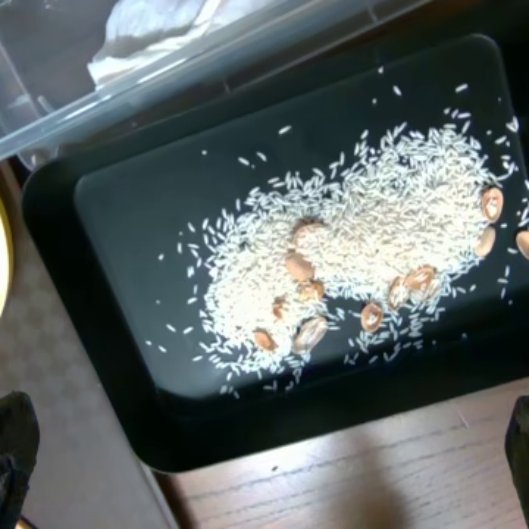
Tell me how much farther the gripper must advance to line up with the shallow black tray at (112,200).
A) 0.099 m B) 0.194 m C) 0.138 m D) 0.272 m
B

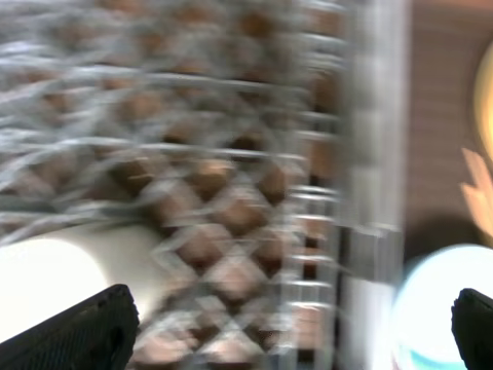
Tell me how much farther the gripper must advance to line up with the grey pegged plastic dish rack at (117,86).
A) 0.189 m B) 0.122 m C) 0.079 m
A

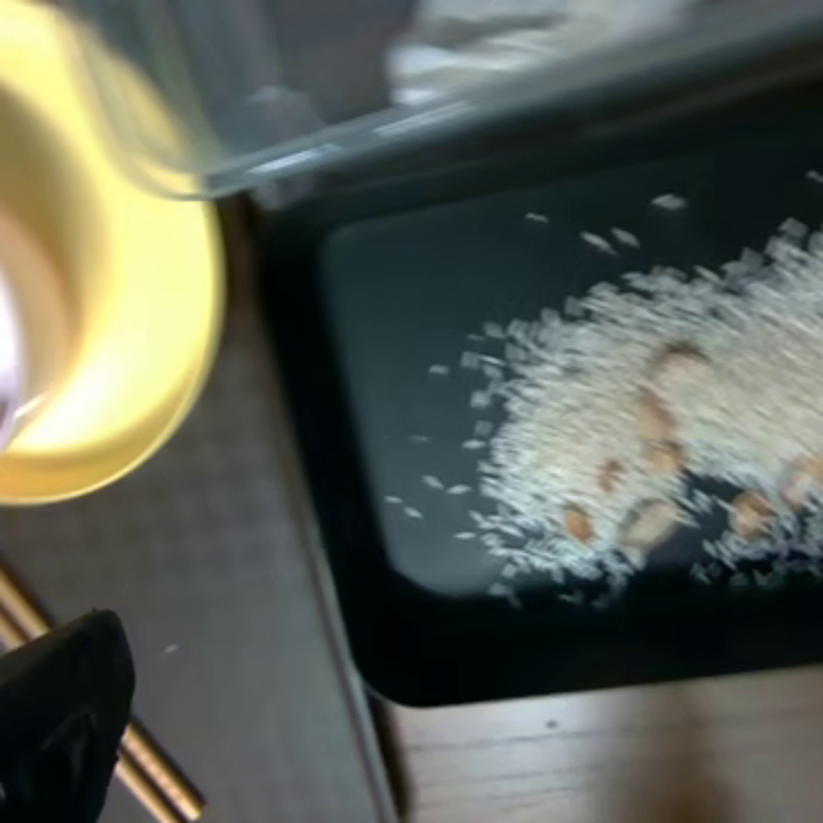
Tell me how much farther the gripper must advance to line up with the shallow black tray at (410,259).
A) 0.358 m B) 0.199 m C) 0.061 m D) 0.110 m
B

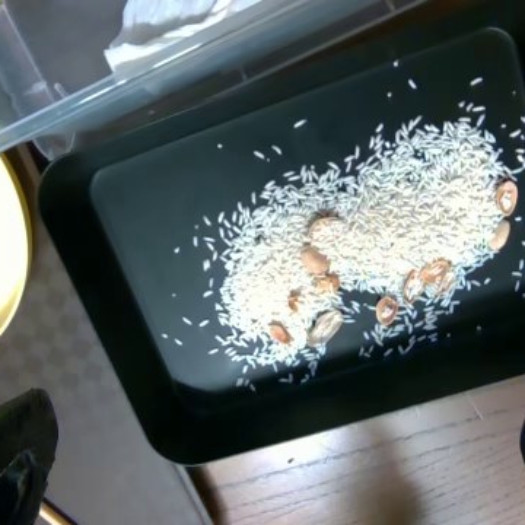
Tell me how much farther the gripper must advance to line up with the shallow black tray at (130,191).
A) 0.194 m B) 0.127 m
A

